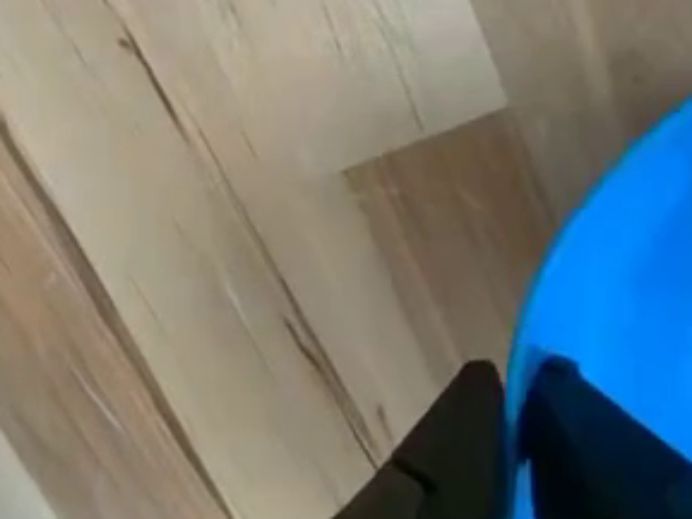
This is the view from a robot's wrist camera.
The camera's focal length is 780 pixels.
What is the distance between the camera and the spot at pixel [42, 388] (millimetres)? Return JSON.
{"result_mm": 173}

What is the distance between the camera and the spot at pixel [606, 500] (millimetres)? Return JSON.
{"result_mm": 65}

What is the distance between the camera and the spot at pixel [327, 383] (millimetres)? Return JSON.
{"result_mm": 149}

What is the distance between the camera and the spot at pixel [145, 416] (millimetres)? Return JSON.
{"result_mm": 166}

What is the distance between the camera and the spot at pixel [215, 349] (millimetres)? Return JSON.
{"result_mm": 155}

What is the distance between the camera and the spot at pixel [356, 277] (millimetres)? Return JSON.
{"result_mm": 140}

